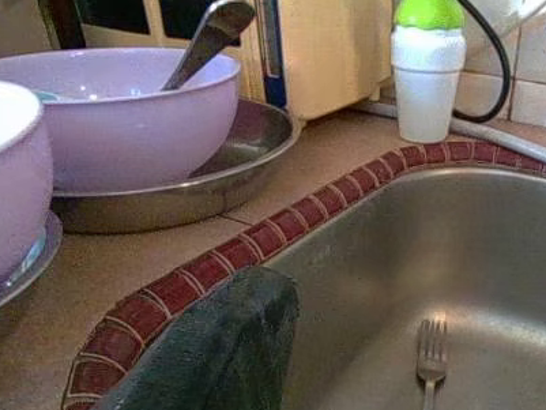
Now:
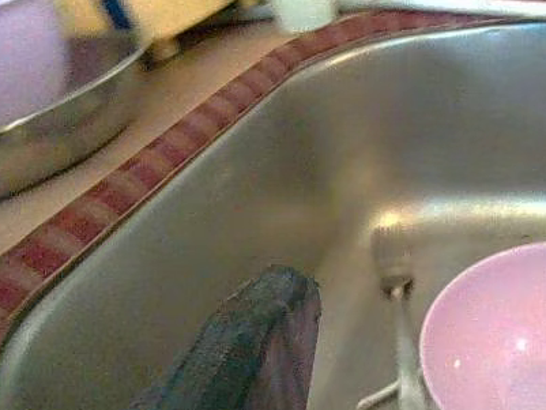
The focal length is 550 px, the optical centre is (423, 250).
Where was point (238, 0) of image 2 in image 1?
[370, 95]
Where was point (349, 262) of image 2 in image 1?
[394, 344]
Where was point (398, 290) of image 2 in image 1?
[430, 384]
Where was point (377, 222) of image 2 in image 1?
[427, 316]
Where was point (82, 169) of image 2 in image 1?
[220, 220]
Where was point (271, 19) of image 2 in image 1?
[392, 119]
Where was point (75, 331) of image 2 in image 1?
hidden
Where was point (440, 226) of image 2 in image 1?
[481, 335]
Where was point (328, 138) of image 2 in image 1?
[411, 235]
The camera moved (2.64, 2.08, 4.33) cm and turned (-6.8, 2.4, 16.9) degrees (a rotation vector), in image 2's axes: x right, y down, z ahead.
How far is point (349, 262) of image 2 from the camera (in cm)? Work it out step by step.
In image 1: (394, 344)
Lens distortion: small
Without the rotation = (394, 344) rotated by (6.8, -2.4, -16.9) degrees = (390, 287)
Parallax in x = 390 - 349 = 41 px
Pixels from centre = 390 - 423 = -33 px
Depth = (focal length × move right - pixels from centre × move ahead) / parallax = (550 × 2.64 - (-33) × 4.33) / 41 = (1452 - (-142.89)) / 41 = 1594.89 / 41 = 38.9 cm
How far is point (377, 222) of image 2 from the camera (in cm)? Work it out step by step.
In image 1: (427, 316)
Lens distortion: small
Without the rotation = (427, 316) rotated by (6.8, -2.4, -16.9) degrees = (414, 251)
Parallax in x = 414 - 377 = 37 px
Pixels from centre = 414 - 423 = -9 px
Depth = (focal length × move right - pixels from centre × move ahead) / parallax = (550 × 2.64 - (-9) × 4.33) / 37 = (1452 - (-38.97)) / 37 = 1490.97 / 37 = 40.3 cm
